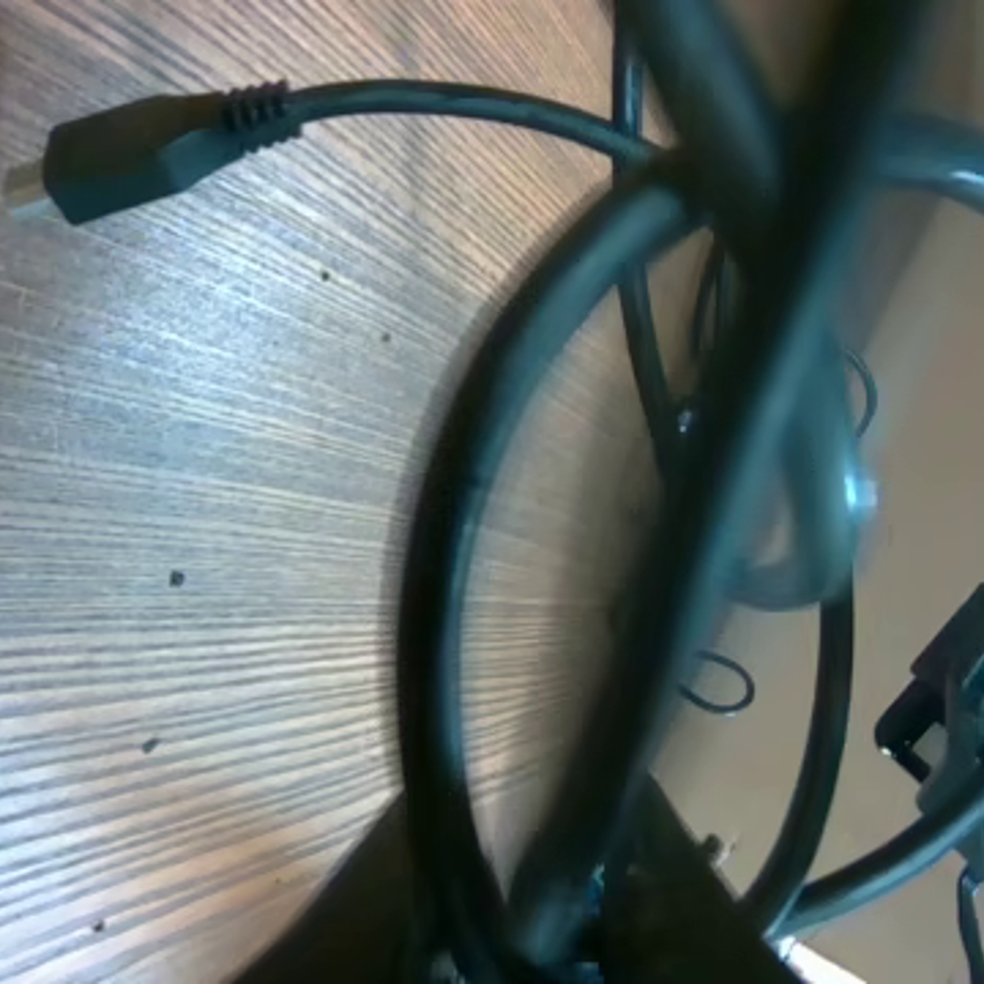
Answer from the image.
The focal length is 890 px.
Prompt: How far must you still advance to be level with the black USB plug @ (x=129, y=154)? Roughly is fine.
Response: 10 centimeters.

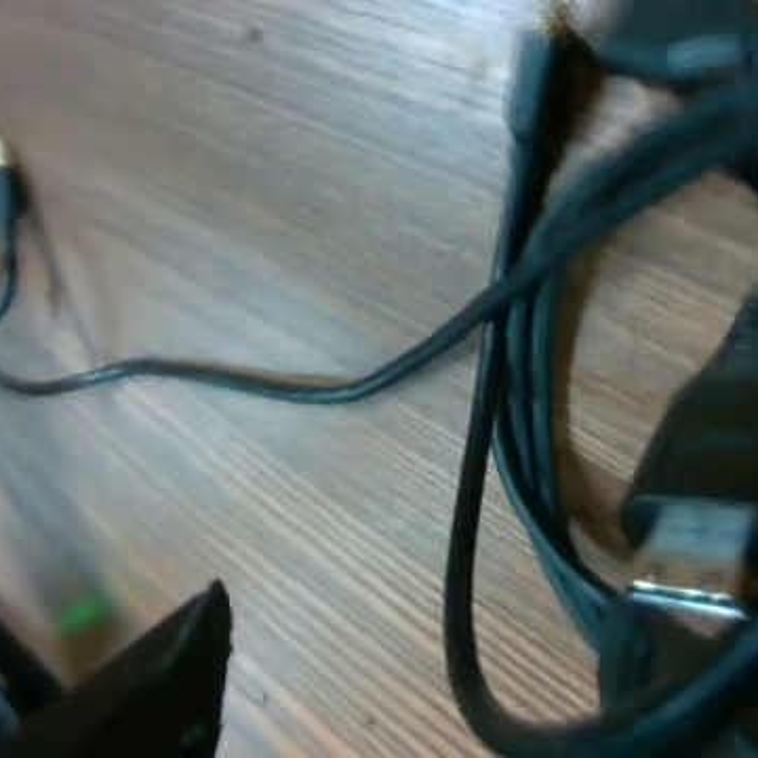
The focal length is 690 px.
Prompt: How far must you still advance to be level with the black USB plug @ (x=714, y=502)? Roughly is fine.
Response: 3 centimeters.

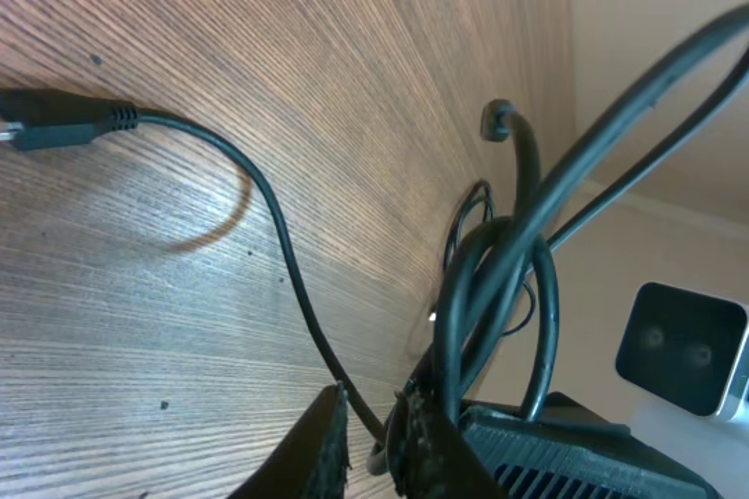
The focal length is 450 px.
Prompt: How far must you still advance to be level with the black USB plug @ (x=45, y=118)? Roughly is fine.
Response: 8 centimeters.

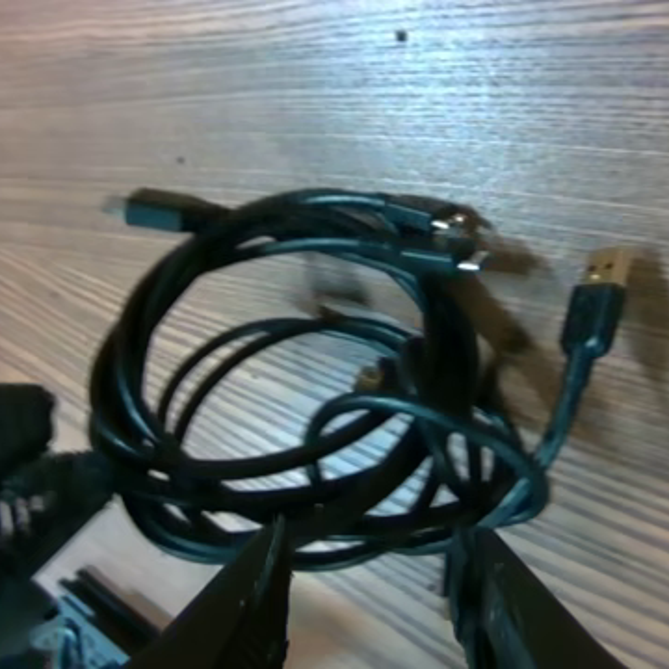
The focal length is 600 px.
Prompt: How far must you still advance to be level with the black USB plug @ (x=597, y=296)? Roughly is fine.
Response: 8 centimeters.

